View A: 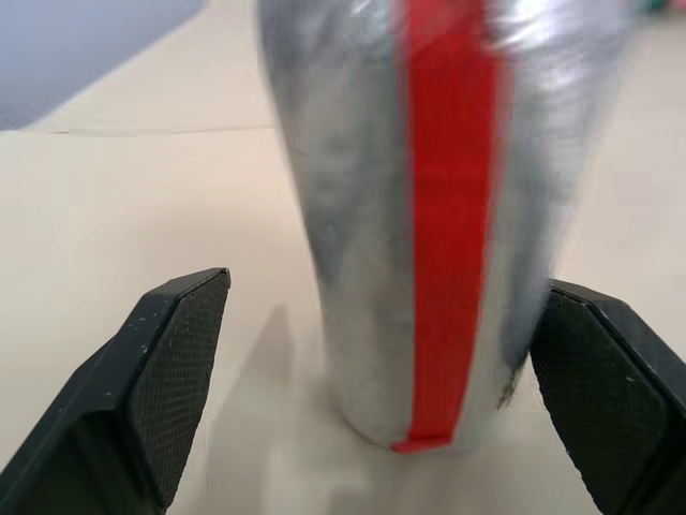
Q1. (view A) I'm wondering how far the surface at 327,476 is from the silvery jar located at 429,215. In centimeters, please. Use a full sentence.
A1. The Euclidean distance from the silvery jar located at 429,215 to the surface at 327,476 measures 7.1 cm.

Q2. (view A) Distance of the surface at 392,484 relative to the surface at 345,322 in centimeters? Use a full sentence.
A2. The surface at 345,322 and the surface at 392,484 are 4.5 cm apart.

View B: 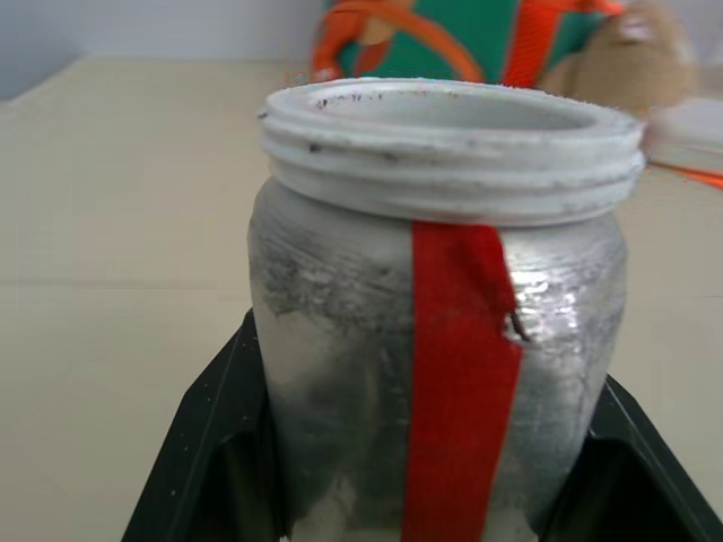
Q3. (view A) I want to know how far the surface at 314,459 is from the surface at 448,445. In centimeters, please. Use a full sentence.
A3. The actual distance between the surface at 314,459 and the surface at 448,445 is close to 3.3 cm.

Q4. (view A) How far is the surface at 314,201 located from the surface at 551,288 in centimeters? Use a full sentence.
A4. The distance separating the surface at 314,201 and the surface at 551,288 is roughly 4.8 cm.

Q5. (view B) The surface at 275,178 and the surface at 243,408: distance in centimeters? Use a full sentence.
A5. The actual distance between the surface at 275,178 and the surface at 243,408 is close to 3.1 cm.

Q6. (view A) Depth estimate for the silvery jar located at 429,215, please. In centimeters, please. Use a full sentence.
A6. Relative to the camera, the silvery jar located at 429,215 sits at a depth of 5.6 cm.

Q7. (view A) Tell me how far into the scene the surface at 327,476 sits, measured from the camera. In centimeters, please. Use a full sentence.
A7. Relative to the camera, the surface at 327,476 sits at a depth of 9.7 cm.

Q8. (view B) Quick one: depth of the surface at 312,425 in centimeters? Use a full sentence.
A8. Seen from the camera, the surface at 312,425 lies at a depth of 5.7 cm.

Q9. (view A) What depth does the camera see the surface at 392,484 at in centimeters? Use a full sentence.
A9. In camera coordinates, the surface at 392,484 has a depth of 9.2 cm.

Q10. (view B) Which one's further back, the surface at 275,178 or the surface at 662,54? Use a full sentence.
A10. Out of the surface at 275,178 and the surface at 662,54, the one further from the camera is the surface at 662,54.

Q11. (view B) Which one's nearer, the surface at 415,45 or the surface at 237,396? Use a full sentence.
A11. Between the surface at 237,396 and the surface at 415,45, the nearer to the camera turns out to be the surface at 237,396.

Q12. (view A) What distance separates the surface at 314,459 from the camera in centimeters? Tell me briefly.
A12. The depth of the surface at 314,459 is 10.0 cm.

